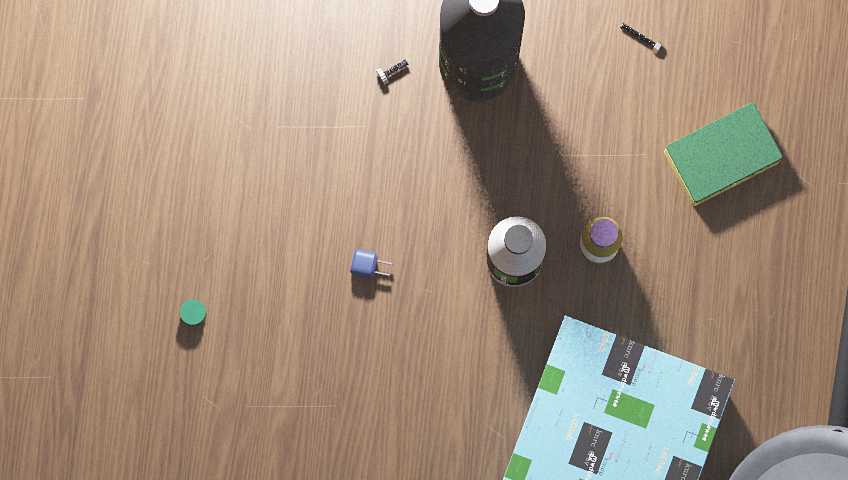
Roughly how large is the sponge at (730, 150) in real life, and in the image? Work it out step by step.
Real span ≈ 11.3 cm
Endpoints: (677, 177), (768, 131)
Span in the image = √((768 - 677)² + (177 - 131)²) = 102 px
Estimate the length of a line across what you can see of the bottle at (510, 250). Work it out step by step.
Real span ≈ 5.9 cm
Endpoints: (488, 246), (543, 257)
Span in the image = √((543 - 488)² + (257 - 246)²) = 56 px
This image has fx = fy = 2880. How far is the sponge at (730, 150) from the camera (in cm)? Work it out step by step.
Depth = focal length × real span / span in the image = 2880 × 11.3 / 102 = 319.1 cm
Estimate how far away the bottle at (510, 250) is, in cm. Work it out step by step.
Depth = focal length × real span / span in the image = 2880 × 5.9 / 56 = 303.4 cm
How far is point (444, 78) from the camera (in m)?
3.19
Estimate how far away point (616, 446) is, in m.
3.04
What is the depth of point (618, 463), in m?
3.04
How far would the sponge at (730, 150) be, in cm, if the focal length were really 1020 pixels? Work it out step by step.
Depth = focal length × real span / span in the image = 1020 × 11.3 / 102 = 113.0 cm
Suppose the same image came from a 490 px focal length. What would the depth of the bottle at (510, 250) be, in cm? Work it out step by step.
Depth = focal length × real span / span in the image = 490 × 5.9 / 56 = 51.6 cm
